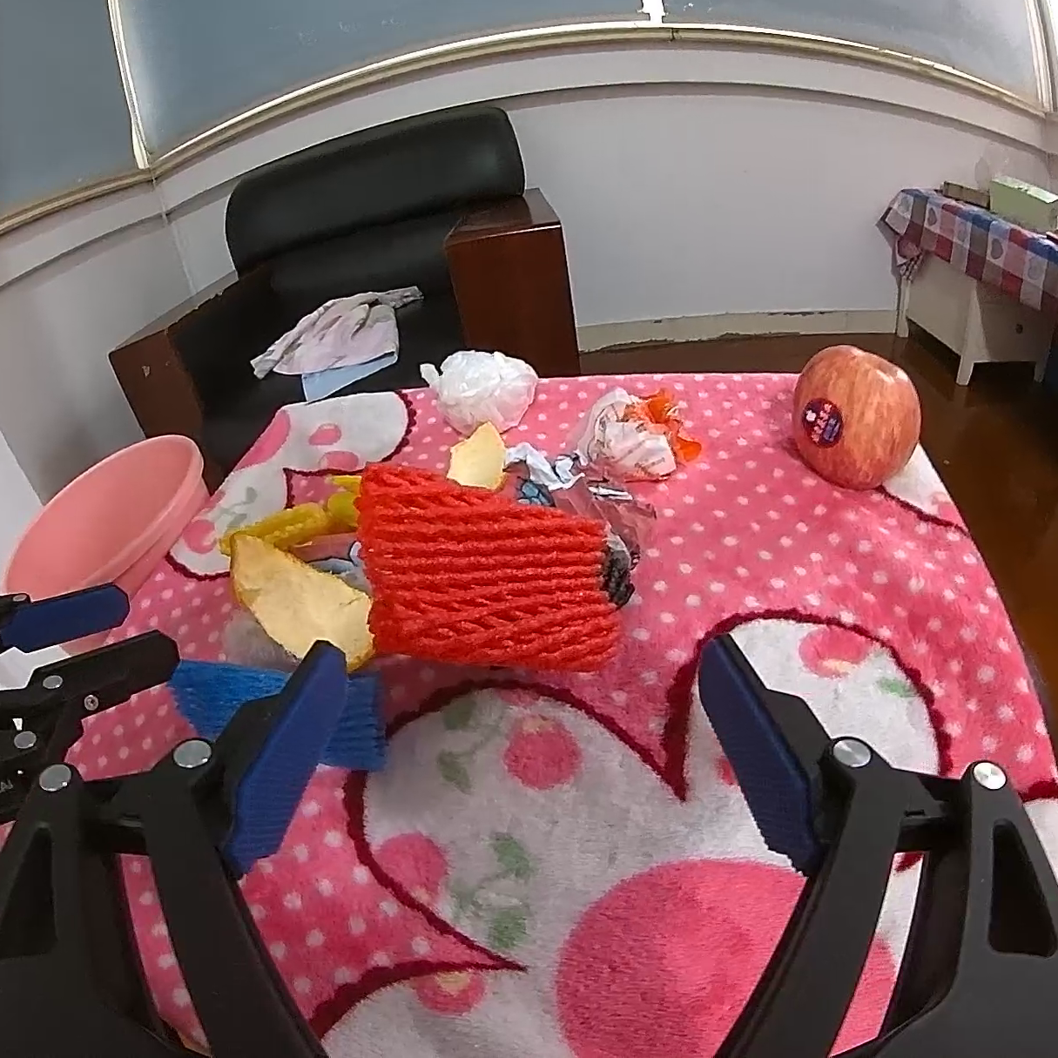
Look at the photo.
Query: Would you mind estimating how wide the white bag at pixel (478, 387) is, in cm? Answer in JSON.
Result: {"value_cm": 6.9}
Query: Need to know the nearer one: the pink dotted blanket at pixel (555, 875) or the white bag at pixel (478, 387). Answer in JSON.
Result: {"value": "pink dotted blanket"}
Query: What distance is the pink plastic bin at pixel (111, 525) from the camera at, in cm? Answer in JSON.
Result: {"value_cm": 42.9}
